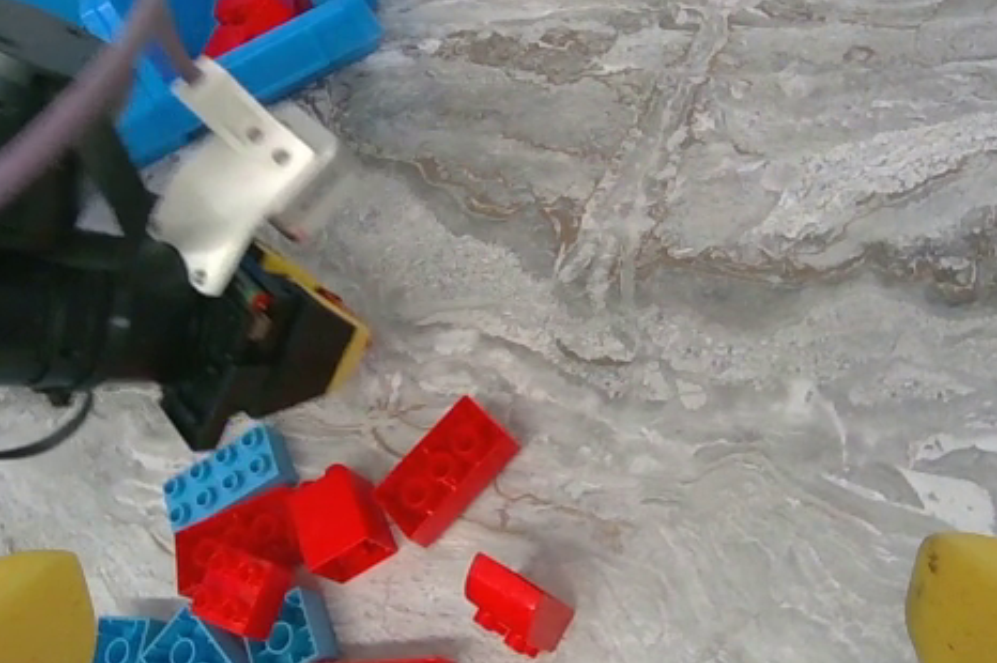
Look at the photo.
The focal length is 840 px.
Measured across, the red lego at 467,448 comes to 36 mm.
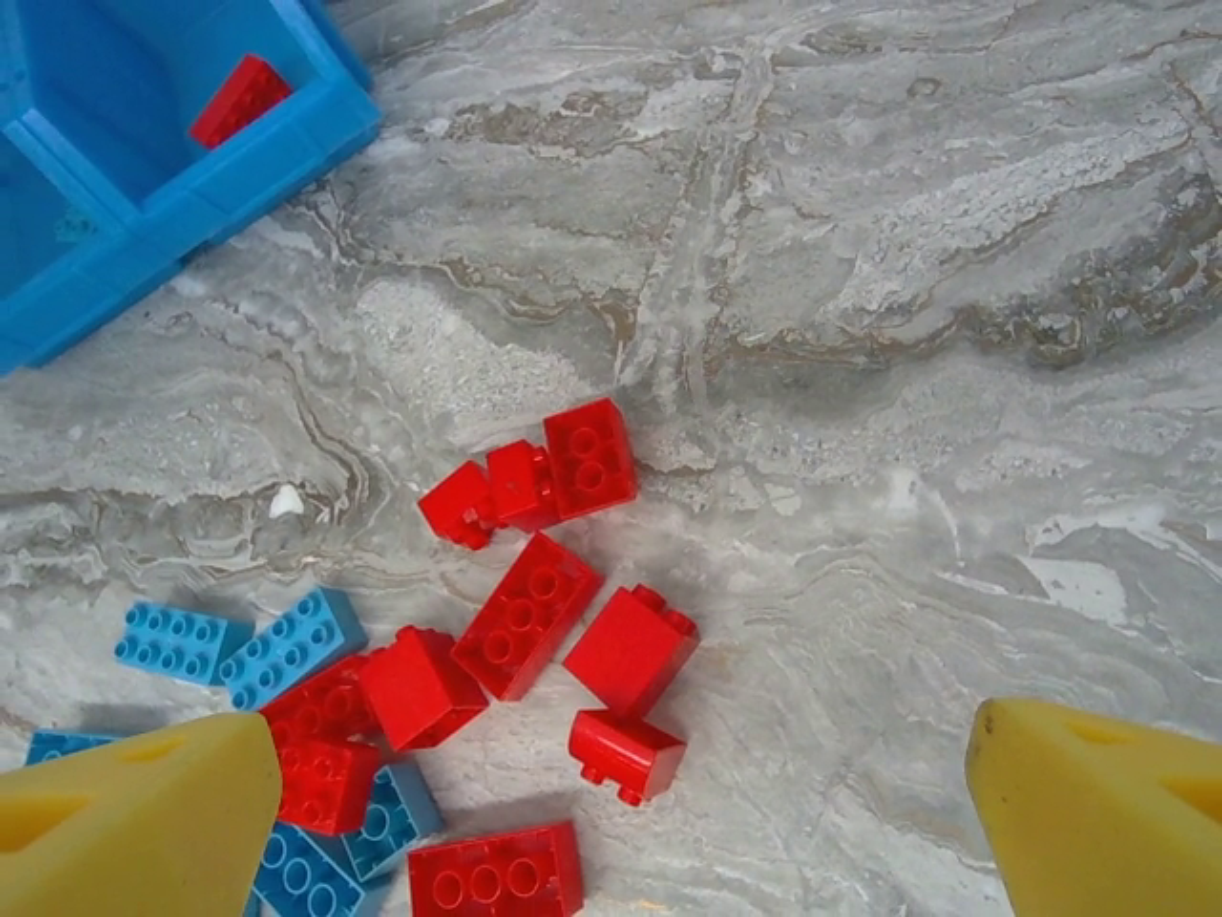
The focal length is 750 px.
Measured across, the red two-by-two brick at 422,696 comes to 37 mm.
